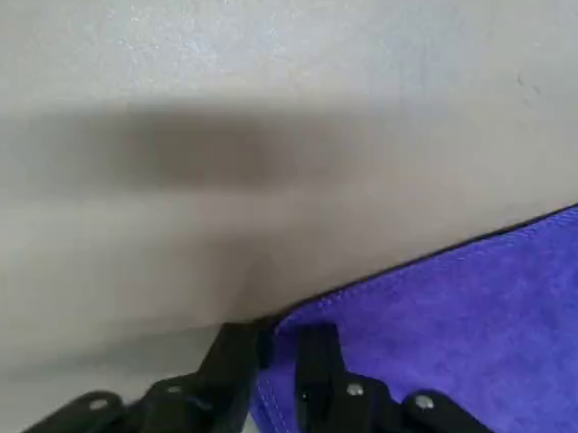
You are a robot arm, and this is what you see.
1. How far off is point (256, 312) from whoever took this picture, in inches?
about 6.6 in
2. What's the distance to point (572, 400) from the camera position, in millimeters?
about 204 mm
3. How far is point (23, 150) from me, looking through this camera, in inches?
about 5.5 in
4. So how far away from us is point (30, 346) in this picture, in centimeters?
about 15.9 cm
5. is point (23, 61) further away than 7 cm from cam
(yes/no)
yes
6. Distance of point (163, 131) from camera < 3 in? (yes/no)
no
